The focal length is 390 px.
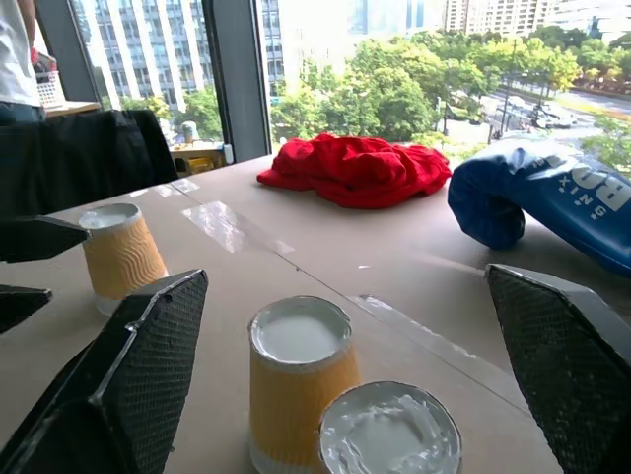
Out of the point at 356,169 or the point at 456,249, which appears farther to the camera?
the point at 356,169

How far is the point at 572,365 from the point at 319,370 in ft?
0.395

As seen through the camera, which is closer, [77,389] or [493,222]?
[77,389]

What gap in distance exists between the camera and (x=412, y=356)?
28.1 cm

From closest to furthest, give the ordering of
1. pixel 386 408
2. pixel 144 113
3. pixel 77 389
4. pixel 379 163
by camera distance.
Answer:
pixel 77 389, pixel 386 408, pixel 379 163, pixel 144 113

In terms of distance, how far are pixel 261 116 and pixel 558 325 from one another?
130.7 cm

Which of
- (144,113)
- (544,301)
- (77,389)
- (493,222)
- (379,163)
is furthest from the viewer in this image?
(144,113)

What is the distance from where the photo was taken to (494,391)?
0.810 feet

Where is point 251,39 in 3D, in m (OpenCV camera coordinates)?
(-0.186, -0.631, 1.253)

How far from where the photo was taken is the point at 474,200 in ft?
1.220

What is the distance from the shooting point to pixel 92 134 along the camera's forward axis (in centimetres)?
89.3

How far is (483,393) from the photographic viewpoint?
0.247 metres

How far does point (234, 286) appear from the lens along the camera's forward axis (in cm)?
38.4

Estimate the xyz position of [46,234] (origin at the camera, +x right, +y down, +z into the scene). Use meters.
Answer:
(-0.162, -0.002, 0.241)

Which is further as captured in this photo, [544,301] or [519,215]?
[519,215]

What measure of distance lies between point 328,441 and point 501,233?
0.318 metres

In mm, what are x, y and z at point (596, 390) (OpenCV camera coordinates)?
(46, 25, 63)

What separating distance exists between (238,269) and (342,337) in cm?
24.3

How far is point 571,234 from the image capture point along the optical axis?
324 mm

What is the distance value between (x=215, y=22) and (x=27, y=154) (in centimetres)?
62.4

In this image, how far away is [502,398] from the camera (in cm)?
24.3

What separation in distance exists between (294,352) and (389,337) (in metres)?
0.139

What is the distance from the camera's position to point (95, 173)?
0.921 metres
